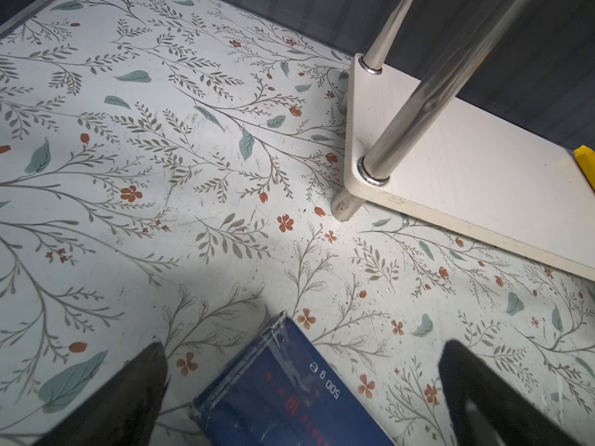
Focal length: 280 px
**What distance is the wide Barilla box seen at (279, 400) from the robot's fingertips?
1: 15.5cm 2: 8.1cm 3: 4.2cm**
2: 8.1cm

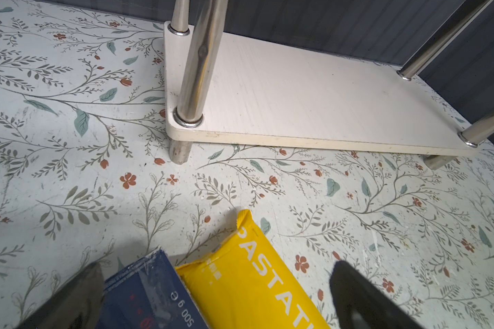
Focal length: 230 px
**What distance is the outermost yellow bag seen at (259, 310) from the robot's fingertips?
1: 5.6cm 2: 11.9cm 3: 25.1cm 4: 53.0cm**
2: 11.9cm

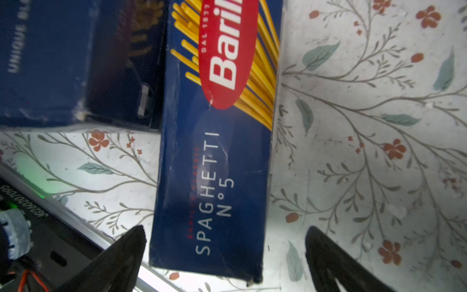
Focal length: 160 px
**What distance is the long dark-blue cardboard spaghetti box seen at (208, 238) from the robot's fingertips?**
0.9cm

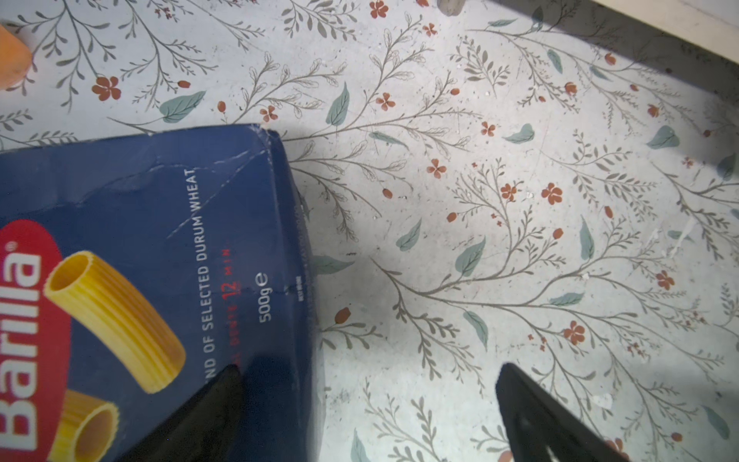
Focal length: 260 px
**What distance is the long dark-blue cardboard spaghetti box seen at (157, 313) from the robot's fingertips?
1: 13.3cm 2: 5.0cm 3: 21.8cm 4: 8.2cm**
4: 8.2cm

